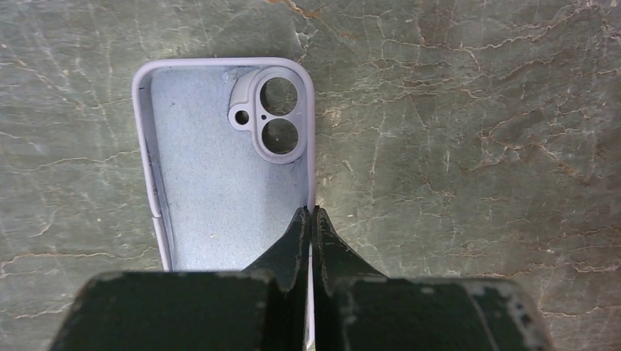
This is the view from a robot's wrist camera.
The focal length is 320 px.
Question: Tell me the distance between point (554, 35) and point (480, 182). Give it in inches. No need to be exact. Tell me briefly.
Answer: Best guess: 3 inches.

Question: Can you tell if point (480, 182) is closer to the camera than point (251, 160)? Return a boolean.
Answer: false

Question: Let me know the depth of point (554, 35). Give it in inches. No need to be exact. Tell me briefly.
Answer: Maybe 6 inches.

